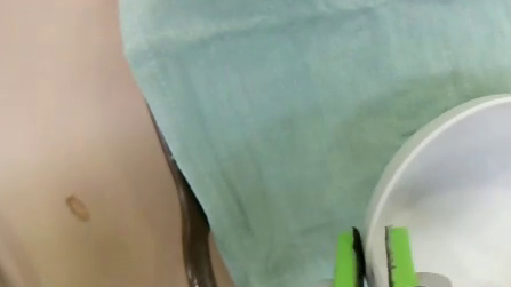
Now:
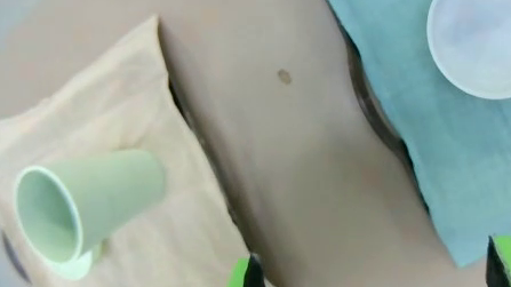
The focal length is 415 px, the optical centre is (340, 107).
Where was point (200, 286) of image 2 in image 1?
out of view
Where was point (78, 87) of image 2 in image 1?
out of view
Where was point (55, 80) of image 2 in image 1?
out of view
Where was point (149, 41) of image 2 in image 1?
out of view
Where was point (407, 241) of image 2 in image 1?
out of view
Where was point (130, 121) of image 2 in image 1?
out of view
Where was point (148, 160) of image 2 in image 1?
out of view
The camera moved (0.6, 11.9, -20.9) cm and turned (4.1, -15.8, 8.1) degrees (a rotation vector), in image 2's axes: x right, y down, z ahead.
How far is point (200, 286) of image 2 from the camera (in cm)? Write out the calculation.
Match in image 1: out of view, so can't triangulate
Depth by eye ≈ 40.6 cm
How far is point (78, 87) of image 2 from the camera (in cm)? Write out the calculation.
Match in image 1: out of view, so can't triangulate
Depth by eye ≈ 38.8 cm
